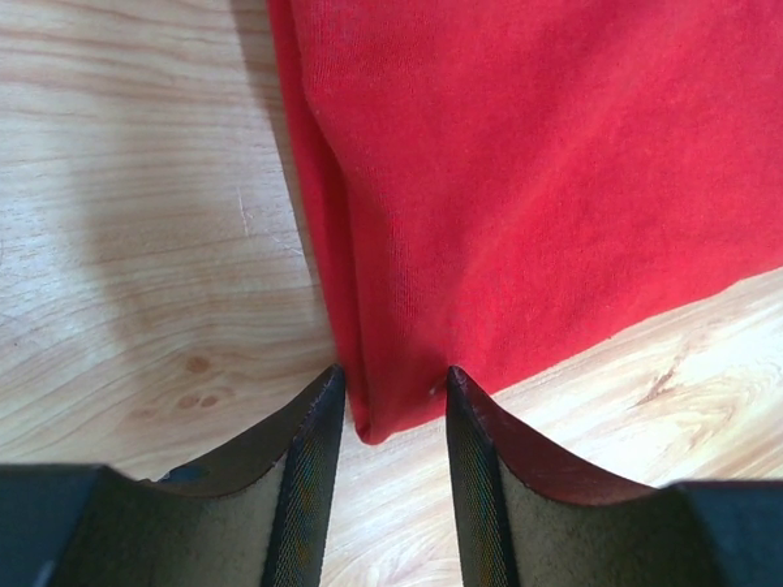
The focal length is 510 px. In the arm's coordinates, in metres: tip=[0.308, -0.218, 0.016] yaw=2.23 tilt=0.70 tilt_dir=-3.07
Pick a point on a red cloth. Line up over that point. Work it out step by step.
Red cloth: at (533, 176)
Spot straight below the gripper: (391, 385)
Gap right in the image ≈ 0.043 m
Gap up in the image ≈ 0.059 m
Image right, in the arm's axes = (cos(yaw), sin(yaw)) = (cos(2.23), sin(2.23)) = (-0.612, 0.790)
Image up, in the arm's axes = (-sin(yaw), cos(yaw)) = (-0.790, -0.612)
Move = gap right * image right + gap up * image up = 0.043 * (-0.612, 0.790) + 0.059 * (-0.790, -0.612) = (-0.073, -0.002) m
Target = tip + move = (0.308, -0.218) + (-0.073, -0.002) = (0.235, -0.220) m
Distance to move = sqrt((-0.073)^2 + (-0.002)^2) = 0.073 m
Lined up before the move (within 0.02 m)? 0.073 >= 0.02, so no
